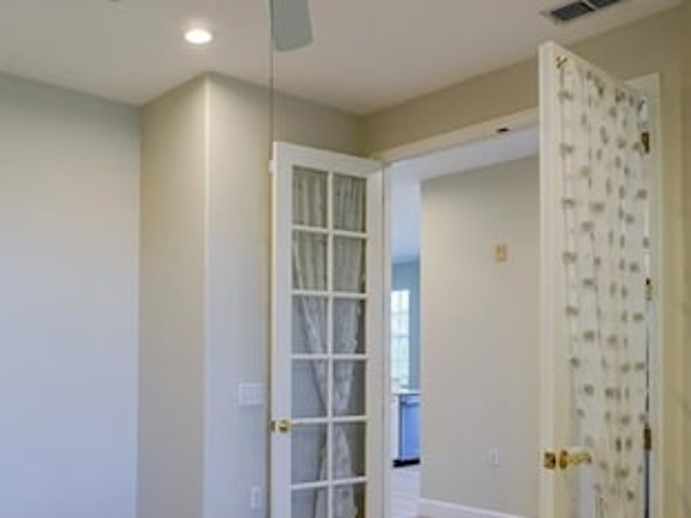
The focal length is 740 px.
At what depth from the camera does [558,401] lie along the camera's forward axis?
106 inches

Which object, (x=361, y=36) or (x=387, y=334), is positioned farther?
(x=387, y=334)

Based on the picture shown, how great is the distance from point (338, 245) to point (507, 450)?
7.29 ft

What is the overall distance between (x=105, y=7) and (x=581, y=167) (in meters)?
2.04

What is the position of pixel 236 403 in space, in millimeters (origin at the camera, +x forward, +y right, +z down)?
(3838, -584, 772)

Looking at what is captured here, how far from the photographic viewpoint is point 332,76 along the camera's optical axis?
13.3ft

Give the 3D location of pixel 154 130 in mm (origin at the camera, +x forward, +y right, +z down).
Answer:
(4258, -1111, -735)

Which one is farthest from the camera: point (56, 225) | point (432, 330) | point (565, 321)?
point (432, 330)

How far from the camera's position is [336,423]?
419 centimetres

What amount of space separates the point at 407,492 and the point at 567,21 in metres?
4.83

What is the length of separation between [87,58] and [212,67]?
62 cm

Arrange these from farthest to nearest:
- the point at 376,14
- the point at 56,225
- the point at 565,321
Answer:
the point at 56,225
the point at 376,14
the point at 565,321

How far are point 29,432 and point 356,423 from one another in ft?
6.02

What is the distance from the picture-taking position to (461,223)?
239 inches

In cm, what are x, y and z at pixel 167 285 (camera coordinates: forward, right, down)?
(403, -99, 15)

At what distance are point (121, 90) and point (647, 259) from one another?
281 centimetres

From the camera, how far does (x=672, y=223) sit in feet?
10.6

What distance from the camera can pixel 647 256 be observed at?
10.7ft

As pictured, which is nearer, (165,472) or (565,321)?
(565,321)

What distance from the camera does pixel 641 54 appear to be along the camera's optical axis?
3.46m

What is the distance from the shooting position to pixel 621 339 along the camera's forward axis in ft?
9.97

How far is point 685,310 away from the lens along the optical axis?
10.3 feet

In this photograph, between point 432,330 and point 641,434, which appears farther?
point 432,330
